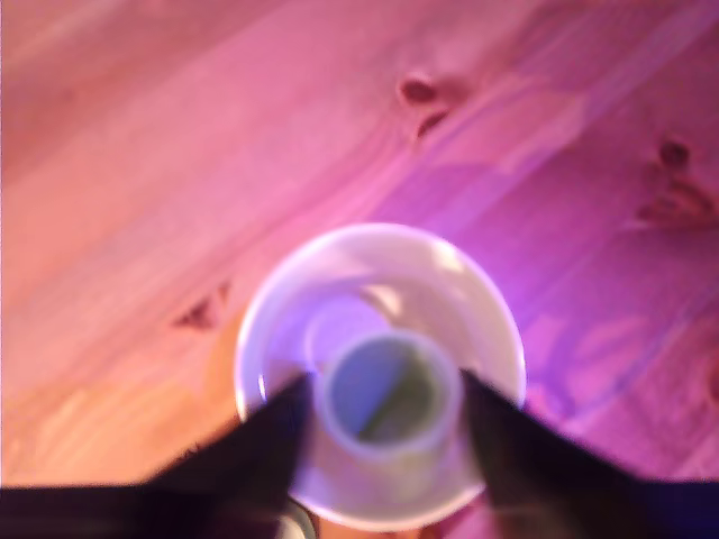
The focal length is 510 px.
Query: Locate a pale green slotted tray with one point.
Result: pale green slotted tray not found
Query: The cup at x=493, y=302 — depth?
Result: 0.15m
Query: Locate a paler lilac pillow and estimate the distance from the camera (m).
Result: no paler lilac pillow in this image
